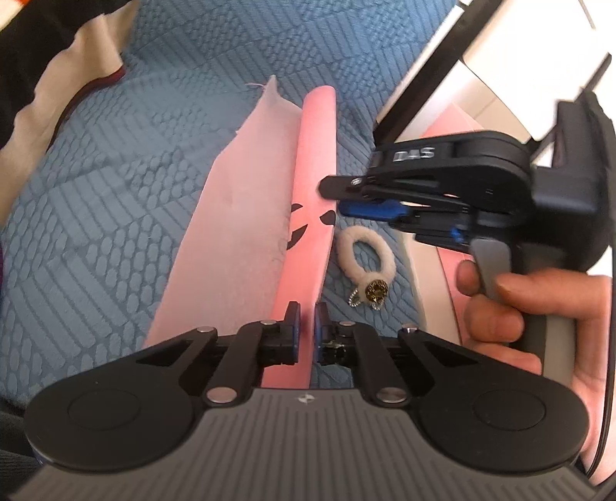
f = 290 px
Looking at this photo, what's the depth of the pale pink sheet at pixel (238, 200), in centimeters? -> 22.2 centimeters
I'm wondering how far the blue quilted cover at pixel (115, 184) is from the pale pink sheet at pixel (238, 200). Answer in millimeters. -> 99 millimeters
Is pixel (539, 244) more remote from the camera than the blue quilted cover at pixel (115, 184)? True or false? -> false
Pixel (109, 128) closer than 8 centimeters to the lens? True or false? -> false
